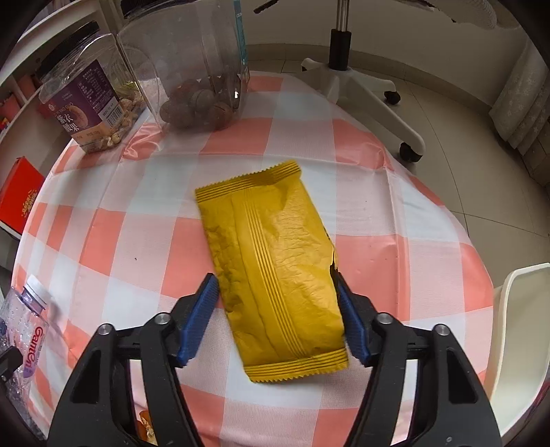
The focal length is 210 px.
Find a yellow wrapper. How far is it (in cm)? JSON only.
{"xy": [272, 268], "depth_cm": 10.1}
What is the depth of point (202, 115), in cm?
17.4
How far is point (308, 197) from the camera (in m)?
0.128
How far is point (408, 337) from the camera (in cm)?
6.5
